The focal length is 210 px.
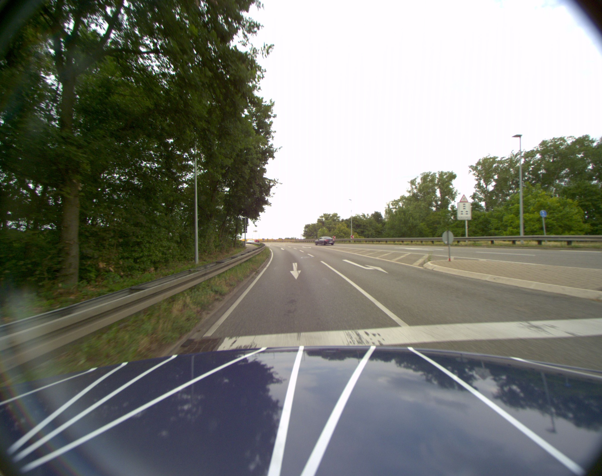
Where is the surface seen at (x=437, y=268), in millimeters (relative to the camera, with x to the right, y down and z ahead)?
(5281, 1098, 8250)

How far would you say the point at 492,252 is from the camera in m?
14.0

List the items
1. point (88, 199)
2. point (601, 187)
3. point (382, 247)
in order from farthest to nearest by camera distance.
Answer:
point (601, 187)
point (382, 247)
point (88, 199)

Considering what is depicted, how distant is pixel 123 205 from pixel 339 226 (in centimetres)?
4719

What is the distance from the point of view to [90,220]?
6120mm

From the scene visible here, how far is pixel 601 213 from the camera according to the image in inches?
1773

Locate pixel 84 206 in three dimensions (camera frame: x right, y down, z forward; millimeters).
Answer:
(-6620, -1025, 6439)

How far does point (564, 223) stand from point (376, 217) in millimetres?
44557

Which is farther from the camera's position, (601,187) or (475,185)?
(475,185)

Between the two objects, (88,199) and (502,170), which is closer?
(88,199)

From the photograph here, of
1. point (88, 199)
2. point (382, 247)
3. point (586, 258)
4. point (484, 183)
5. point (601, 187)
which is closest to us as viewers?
point (88, 199)

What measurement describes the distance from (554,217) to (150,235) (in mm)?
63243

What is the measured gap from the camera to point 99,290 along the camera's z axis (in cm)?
598

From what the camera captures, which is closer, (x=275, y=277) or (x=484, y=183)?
(x=275, y=277)

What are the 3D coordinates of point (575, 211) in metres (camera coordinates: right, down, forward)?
(50.33, -5.29, 38.99)

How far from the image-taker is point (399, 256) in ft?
46.1

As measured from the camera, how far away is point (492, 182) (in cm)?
6333

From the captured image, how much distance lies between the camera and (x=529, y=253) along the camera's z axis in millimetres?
12511

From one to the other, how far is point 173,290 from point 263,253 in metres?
14.1

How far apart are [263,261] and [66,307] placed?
907cm

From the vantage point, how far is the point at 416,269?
9117 millimetres

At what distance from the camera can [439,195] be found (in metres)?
77.4

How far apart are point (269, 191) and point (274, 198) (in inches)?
38.2
